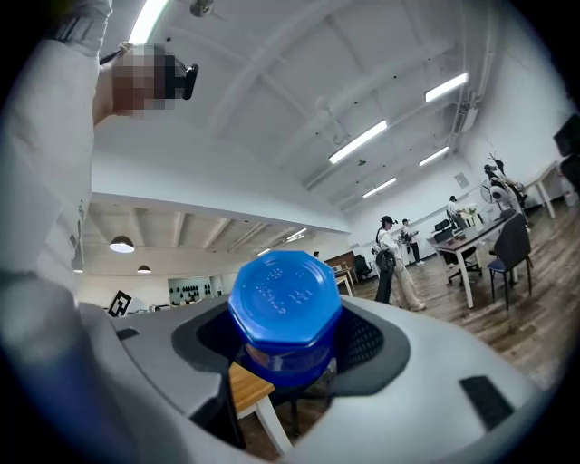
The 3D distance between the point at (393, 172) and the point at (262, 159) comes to 16.1 feet.
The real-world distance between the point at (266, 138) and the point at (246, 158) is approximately 2.0 feet.
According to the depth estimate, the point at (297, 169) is 11.4 feet from the camera.
